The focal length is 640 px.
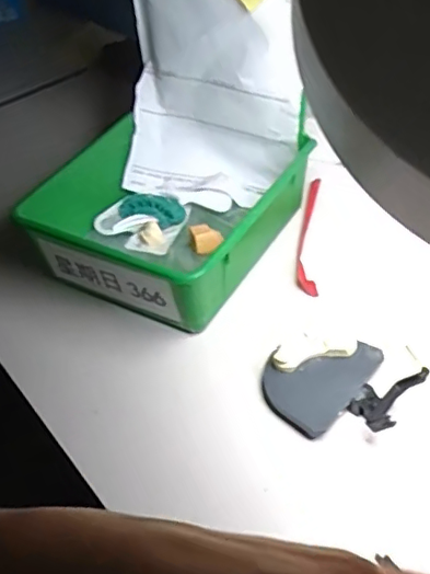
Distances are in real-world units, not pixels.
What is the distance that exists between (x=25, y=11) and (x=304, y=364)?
0.632 metres

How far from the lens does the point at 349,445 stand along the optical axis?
1.175 ft

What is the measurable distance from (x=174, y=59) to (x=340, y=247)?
0.188m

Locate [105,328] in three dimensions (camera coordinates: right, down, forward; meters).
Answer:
(-0.076, 0.029, 0.447)

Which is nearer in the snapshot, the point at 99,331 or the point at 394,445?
the point at 394,445

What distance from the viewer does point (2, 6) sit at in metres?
0.773

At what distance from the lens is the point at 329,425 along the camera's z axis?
14.12 inches

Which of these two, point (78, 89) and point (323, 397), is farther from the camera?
point (78, 89)

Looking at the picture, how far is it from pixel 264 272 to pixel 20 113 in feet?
1.230

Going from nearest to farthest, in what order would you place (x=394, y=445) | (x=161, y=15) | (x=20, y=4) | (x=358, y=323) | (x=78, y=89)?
(x=394, y=445) → (x=358, y=323) → (x=161, y=15) → (x=78, y=89) → (x=20, y=4)

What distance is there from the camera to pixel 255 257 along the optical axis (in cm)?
46.7

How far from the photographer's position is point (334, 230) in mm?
477

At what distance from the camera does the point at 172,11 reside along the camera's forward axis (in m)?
0.474

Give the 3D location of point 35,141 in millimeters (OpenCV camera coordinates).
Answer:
(-208, -168, 753)

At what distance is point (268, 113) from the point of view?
46.6cm

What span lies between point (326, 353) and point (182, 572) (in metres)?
0.232

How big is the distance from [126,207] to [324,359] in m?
0.199

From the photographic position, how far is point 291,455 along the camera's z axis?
362 millimetres

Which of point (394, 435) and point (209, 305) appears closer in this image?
point (394, 435)

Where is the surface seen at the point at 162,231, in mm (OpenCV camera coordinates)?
(-40, -42, 491)

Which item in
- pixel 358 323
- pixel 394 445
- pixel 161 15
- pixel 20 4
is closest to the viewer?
pixel 394 445

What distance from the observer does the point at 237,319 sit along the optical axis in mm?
426

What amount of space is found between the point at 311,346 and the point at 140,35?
0.275 meters
